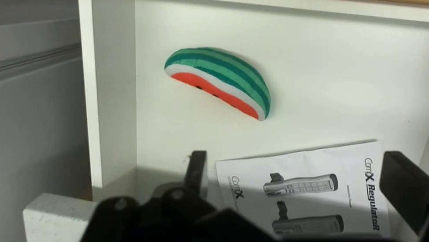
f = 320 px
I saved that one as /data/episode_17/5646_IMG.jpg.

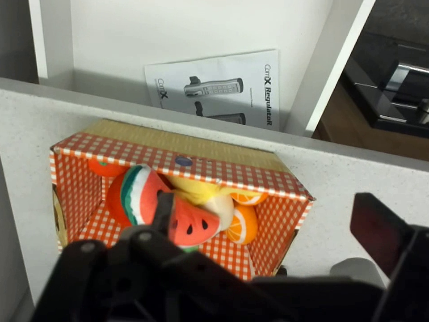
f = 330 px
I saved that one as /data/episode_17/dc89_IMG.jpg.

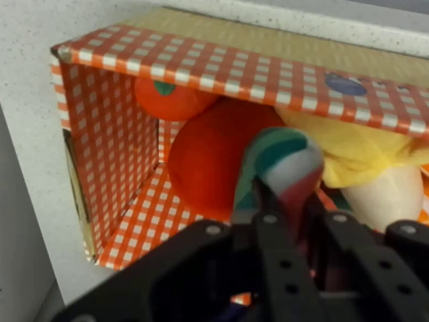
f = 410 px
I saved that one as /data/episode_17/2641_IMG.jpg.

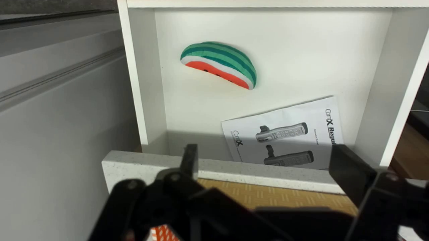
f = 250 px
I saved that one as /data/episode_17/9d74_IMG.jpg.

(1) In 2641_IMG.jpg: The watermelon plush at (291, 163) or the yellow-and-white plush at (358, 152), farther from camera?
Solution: The yellow-and-white plush.
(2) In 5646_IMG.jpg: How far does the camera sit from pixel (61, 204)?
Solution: About 33.5cm.
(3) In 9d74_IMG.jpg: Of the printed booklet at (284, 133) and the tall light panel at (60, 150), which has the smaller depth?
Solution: The tall light panel.
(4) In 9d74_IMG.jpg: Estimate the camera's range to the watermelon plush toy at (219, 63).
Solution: About 40.0cm.
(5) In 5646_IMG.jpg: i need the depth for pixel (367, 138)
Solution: About 38.0cm.
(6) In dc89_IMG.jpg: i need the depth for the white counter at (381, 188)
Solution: About 42.0cm.
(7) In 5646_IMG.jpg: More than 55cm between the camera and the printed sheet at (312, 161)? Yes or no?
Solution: No.
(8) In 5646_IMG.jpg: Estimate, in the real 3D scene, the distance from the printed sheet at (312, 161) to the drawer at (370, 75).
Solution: About 12.5cm.
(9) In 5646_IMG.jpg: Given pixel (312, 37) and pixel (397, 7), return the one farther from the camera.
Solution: Pixel (312, 37).
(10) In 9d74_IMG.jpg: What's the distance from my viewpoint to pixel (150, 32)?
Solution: About 41.1cm.
